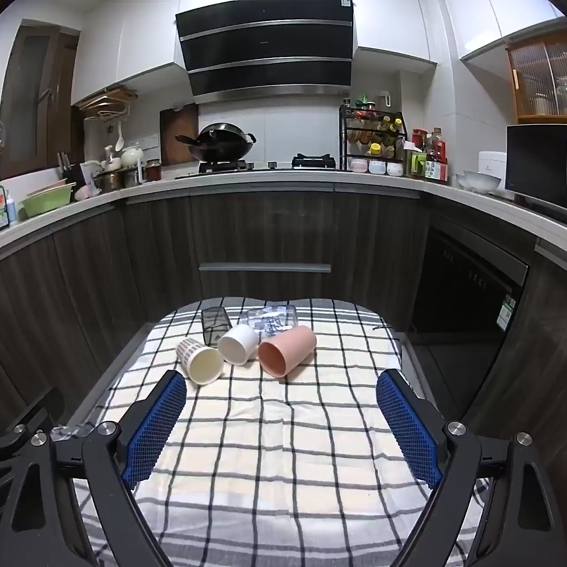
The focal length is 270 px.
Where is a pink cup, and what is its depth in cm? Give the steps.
Pixel: (290, 341)
Endpoints: (262, 365), (315, 337)
Span in the image = √((315 − 262)² + (365 − 337)²) = 60 px
Actual span ≈ 11.9 cm
Depth = focal length × actual span ÷ span in the image = 270 × 11.9 ÷ 60 = 53.5 cm
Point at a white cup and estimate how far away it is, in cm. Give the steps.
Pixel: (237, 345)
Endpoints: (226, 332), (250, 355)
Span in the image = √((250 − 226)² + (355 − 332)²) = 33 px
Actual span ≈ 6.3 cm
Depth = focal length × actual span ÷ span in the image = 270 × 6.3 ÷ 33 = 51.5 cm
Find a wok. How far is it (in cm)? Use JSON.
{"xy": [222, 140], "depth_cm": 105.0}
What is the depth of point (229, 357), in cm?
52.1
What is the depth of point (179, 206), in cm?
105.2
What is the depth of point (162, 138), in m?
1.370
